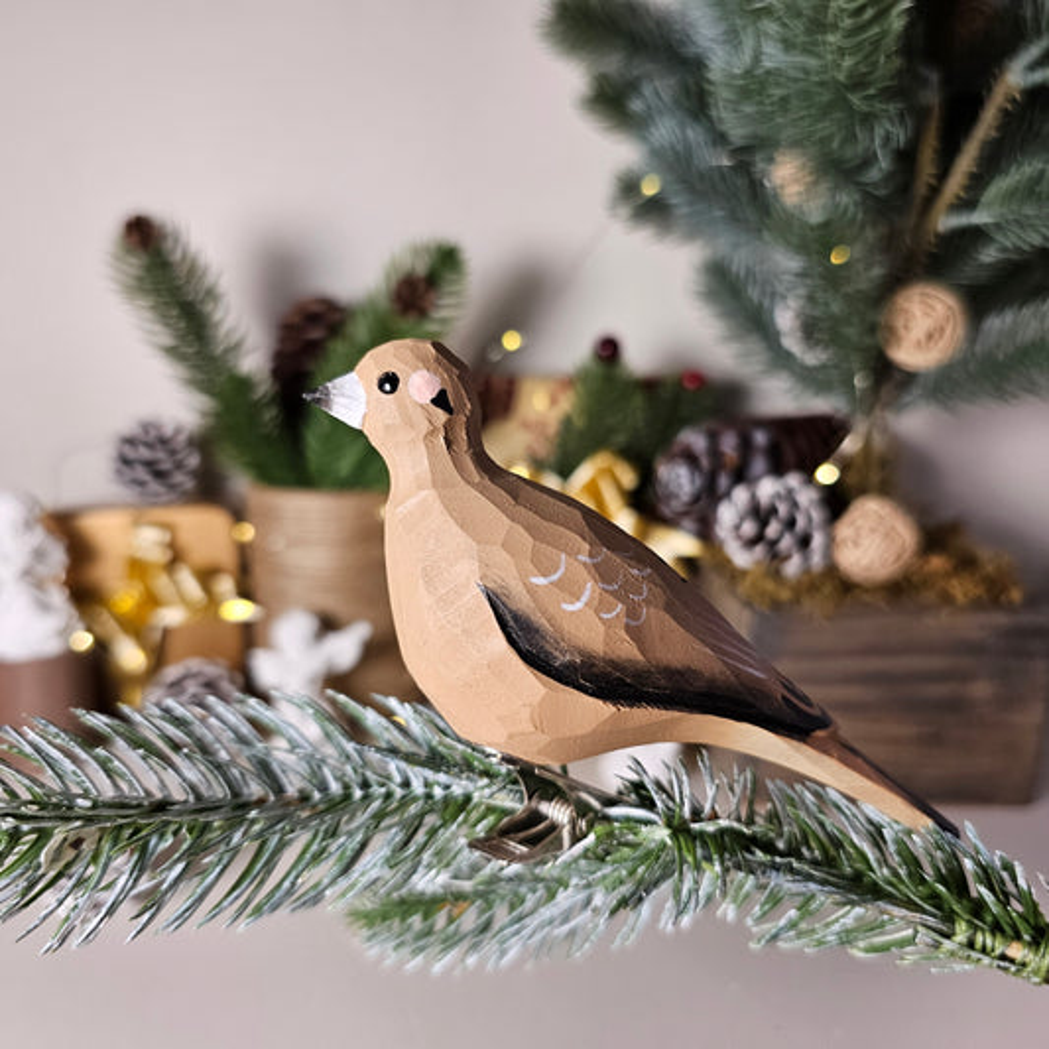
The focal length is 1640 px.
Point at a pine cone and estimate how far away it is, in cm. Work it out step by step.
Position in the image: (735, 463)
Edges: (654, 496), (843, 420)
Size in the image = sqrt((843 - 654)^2 + (496 - 420)^2) = 204 px
Actual size: about 5.9 cm
Distance from the camera = focal length * actual size / size in the image = 1640 * 5.9 / 204 = 47.4 cm
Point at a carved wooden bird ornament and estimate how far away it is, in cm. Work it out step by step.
Position in the image: (561, 605)
Edges: (308, 398), (945, 823)
Size in the image = sqrt((945 - 308)^2 + (823 - 398)^2) = 766 px
Actual size: about 14.2 cm
Distance from the camera = focal length * actual size / size in the image = 1640 * 14.2 / 766 = 30.4 cm
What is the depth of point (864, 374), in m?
0.46
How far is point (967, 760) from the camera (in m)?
0.46
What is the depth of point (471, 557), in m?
0.30
